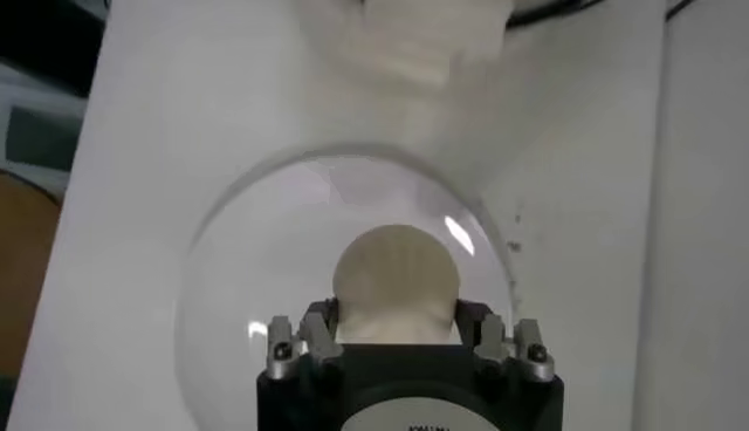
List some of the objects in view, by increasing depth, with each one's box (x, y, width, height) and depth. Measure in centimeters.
1. white object: [176, 146, 337, 284]; 37.1 cm
2. white object: [8, 0, 654, 431]; 38.6 cm
3. brown round object: [0, 172, 60, 205]; 104.1 cm

